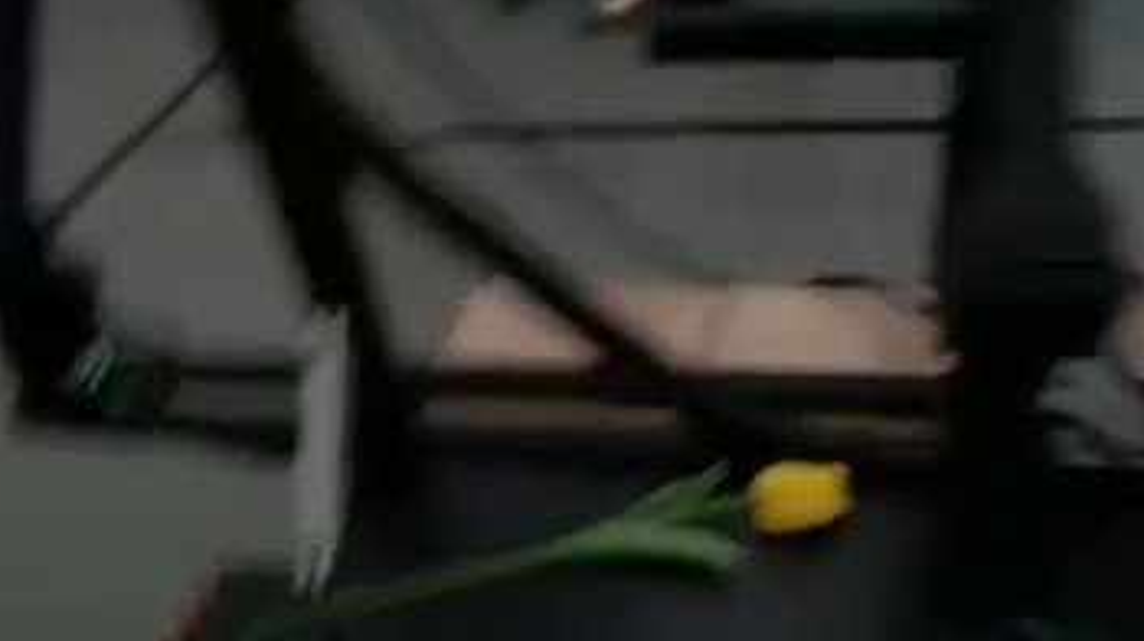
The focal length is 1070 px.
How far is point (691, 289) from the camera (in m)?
0.74
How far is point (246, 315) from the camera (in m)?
2.30
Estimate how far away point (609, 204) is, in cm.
247.5
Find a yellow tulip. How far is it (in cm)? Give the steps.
Position in the image: (802, 495)
Edges: (750, 498), (851, 498)
Span in pixels = 851 − 750 = 101 px
True span ≈ 5.3 cm
Distance = focal length × true span / span in pixels = 1070 × 5.3 / 101 = 56.1 cm
